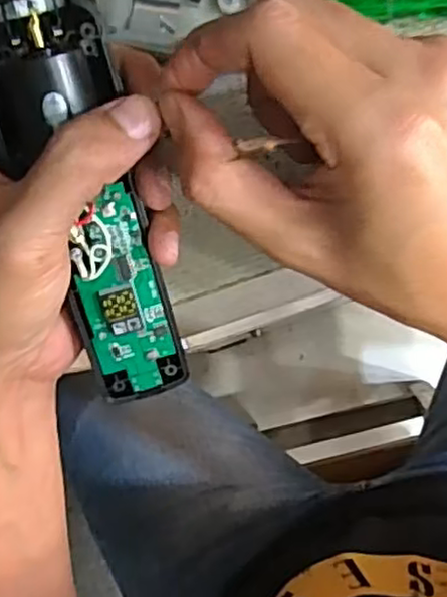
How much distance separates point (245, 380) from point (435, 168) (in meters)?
1.01

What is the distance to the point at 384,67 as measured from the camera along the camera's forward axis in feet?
0.60

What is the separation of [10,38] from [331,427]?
0.86m

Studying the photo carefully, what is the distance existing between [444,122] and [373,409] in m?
0.85

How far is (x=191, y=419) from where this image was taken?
0.64 meters

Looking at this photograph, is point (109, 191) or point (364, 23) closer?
point (364, 23)

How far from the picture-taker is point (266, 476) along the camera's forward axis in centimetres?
62.0

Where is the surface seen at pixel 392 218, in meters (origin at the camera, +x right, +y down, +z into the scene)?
(0.048, -0.023, 0.192)

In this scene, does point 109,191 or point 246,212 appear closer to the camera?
point 246,212

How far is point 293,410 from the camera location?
3.684ft

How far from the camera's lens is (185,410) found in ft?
2.11

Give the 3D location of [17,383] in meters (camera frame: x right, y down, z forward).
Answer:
(-0.077, 0.032, 0.263)

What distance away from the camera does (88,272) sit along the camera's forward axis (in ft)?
0.83

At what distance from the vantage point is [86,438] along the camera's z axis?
64.3cm

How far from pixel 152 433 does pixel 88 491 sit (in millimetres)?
81

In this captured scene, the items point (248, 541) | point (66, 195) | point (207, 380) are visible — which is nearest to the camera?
point (66, 195)

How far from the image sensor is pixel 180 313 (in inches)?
21.88

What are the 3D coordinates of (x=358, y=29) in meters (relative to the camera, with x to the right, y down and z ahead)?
(0.038, -0.077, 0.192)

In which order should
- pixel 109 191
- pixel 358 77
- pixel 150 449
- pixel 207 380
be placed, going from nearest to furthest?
1. pixel 358 77
2. pixel 109 191
3. pixel 150 449
4. pixel 207 380

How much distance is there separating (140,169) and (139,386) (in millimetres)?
90

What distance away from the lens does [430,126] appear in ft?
0.58

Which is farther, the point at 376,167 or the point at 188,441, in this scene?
the point at 188,441

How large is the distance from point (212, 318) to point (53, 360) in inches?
11.57
